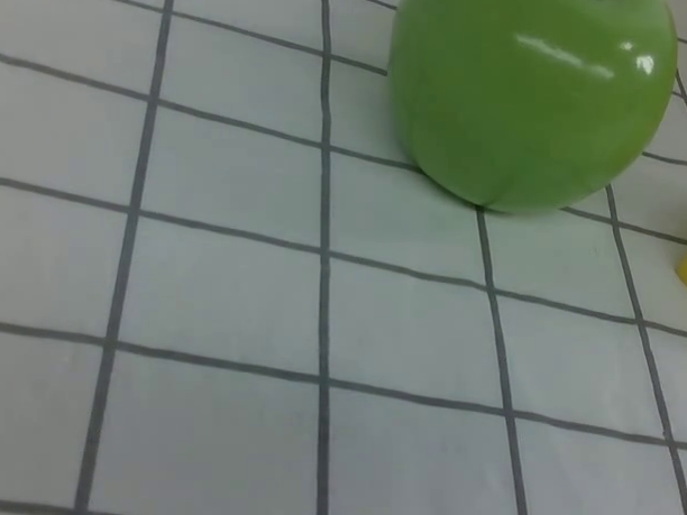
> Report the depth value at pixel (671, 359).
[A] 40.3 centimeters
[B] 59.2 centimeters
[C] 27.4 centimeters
C
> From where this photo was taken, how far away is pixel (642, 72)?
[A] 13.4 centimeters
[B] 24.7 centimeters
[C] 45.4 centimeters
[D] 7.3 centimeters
B
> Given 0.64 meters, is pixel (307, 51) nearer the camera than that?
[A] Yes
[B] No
A
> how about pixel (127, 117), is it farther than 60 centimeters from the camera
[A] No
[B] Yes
A
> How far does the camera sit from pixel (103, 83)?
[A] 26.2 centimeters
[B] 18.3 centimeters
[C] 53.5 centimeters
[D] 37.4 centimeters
A
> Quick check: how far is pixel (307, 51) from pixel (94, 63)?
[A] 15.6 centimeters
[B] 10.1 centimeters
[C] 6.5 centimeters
C
